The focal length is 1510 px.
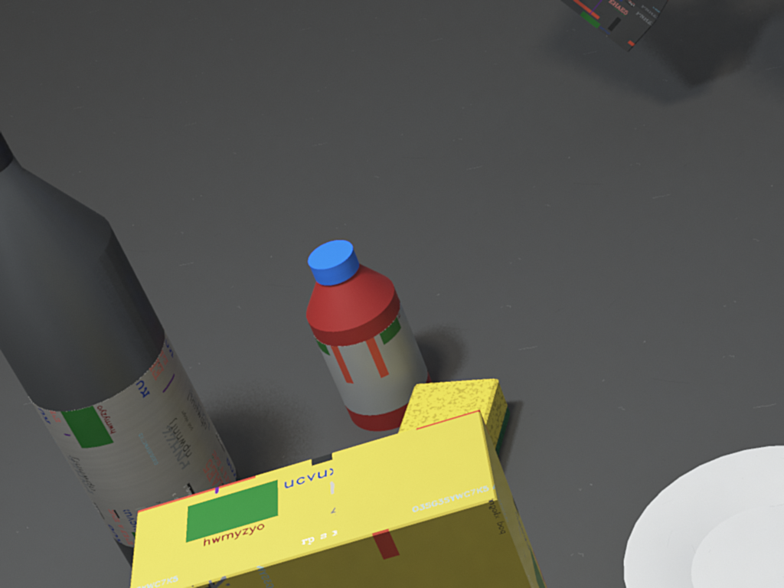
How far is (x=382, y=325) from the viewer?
0.964m

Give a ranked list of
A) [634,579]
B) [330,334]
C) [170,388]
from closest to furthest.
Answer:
1. [634,579]
2. [170,388]
3. [330,334]

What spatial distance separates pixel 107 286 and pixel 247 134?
597mm

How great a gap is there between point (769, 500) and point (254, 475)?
0.347 metres

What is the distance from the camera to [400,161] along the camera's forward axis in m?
1.285

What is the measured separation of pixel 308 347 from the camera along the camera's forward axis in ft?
3.644

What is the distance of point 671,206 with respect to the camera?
110.7 centimetres

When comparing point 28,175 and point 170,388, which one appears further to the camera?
point 170,388

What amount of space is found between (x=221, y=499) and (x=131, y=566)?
30.7 centimetres

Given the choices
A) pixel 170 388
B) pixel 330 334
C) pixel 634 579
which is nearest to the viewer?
pixel 634 579

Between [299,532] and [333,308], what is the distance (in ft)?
1.085

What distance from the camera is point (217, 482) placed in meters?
0.926

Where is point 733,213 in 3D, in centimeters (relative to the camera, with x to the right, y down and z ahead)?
(24.3, -5.7, 107.6)

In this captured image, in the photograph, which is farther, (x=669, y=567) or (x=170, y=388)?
(x=170, y=388)

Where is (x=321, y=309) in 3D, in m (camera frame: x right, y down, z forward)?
(-0.045, 0.010, 0.964)

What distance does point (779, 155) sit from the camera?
111.5 cm

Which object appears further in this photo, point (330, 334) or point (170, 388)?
point (330, 334)

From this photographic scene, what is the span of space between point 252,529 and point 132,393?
0.767 ft

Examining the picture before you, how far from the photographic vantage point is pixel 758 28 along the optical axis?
4.172 ft

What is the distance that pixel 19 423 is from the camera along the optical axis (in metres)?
1.152

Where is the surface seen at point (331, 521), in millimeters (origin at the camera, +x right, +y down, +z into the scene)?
(-26, 96, 640)

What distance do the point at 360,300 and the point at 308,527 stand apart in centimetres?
33.0

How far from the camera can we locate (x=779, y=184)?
1087mm
